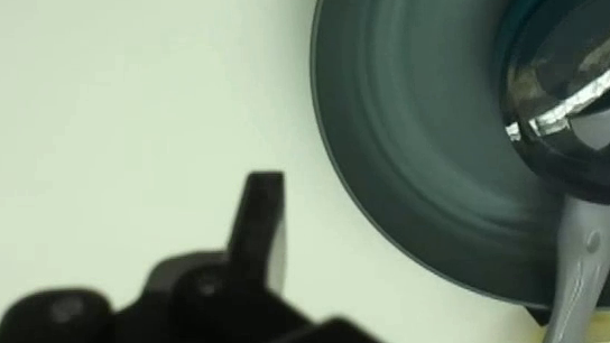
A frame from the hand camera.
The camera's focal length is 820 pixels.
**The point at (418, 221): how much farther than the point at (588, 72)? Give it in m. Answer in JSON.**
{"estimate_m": 0.073}

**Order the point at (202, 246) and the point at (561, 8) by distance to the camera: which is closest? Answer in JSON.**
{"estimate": "point at (561, 8)"}

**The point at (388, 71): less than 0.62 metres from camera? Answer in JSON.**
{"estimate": true}

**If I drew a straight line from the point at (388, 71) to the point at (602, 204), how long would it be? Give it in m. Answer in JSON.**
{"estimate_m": 0.110}

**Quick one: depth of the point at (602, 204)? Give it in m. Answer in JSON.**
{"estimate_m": 0.356}

